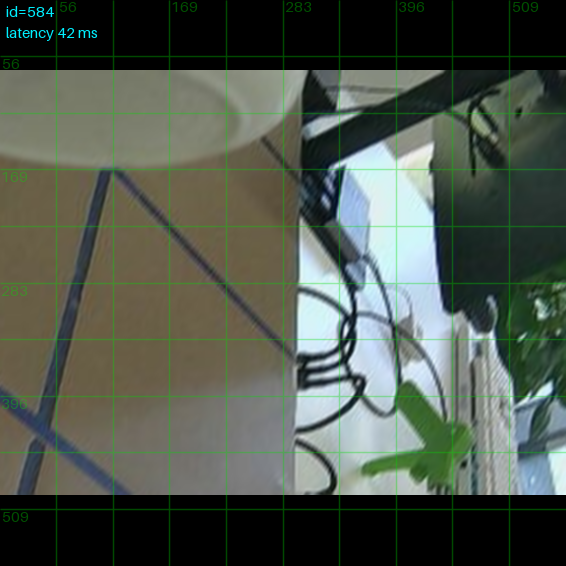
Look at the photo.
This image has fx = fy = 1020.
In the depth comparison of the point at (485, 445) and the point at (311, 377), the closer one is the point at (311, 377).
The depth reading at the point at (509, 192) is 1083 mm.
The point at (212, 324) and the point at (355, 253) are 488 mm apart.
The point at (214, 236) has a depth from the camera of 811 mm.
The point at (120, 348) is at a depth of 628 mm.
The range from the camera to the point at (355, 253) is 1210 mm.
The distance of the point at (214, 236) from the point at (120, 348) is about 204 mm.
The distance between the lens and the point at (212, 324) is 746 mm.
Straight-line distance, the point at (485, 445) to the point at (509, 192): 391 mm.
